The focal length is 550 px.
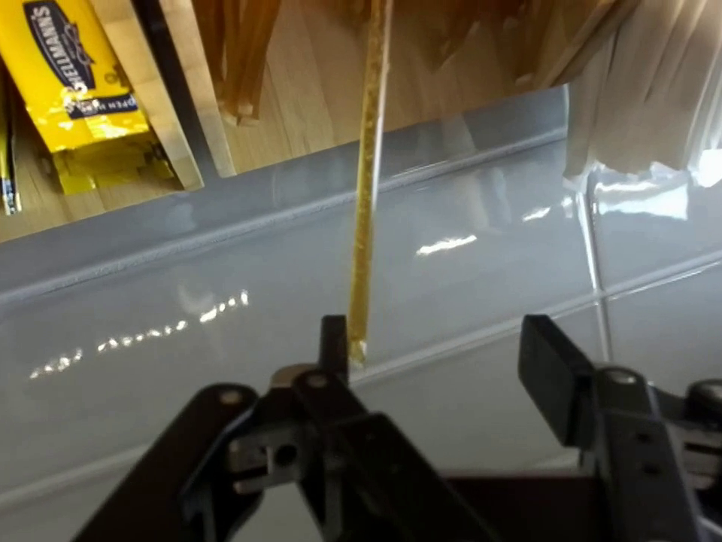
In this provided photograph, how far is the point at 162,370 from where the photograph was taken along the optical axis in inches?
11.44

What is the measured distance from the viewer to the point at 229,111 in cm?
21.8

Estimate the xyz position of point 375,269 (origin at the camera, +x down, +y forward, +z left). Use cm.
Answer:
(-0.1, 30.8, -0.8)

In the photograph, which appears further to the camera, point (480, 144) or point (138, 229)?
point (480, 144)

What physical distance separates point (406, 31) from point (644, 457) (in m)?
0.209

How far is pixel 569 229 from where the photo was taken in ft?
1.093

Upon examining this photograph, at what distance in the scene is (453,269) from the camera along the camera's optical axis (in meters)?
0.320

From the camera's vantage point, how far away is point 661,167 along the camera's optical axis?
256 millimetres

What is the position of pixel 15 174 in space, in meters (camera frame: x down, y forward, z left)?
(-0.037, 0.206, 0.133)

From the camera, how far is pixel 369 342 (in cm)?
31.7

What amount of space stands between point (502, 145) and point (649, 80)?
0.091 meters

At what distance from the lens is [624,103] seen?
24.4 centimetres

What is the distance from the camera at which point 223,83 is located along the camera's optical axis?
0.207m

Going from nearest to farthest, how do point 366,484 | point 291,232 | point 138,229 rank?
point 366,484 → point 138,229 → point 291,232

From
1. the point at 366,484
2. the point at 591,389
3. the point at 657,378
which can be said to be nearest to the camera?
the point at 366,484

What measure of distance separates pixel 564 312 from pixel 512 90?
5.71 inches

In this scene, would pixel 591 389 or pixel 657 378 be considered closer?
pixel 591 389

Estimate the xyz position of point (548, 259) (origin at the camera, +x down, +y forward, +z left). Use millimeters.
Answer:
(-7, 334, -112)

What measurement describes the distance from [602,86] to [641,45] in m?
0.028

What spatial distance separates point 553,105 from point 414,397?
184 millimetres

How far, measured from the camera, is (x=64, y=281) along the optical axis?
0.268 m

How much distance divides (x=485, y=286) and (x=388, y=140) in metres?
0.104

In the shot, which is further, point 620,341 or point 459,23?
point 620,341
